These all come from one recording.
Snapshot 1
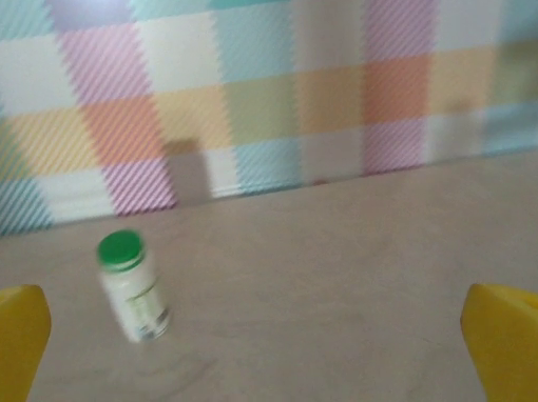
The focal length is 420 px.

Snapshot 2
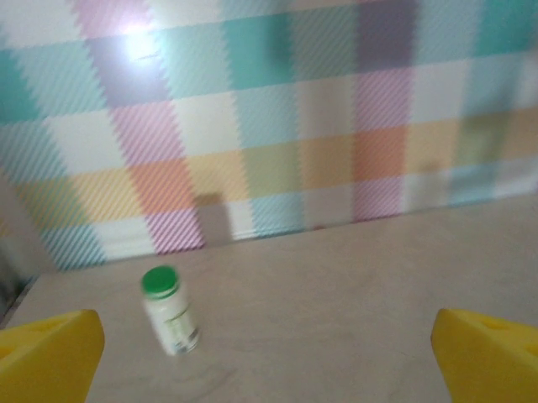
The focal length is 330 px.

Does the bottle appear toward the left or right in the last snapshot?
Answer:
Left.
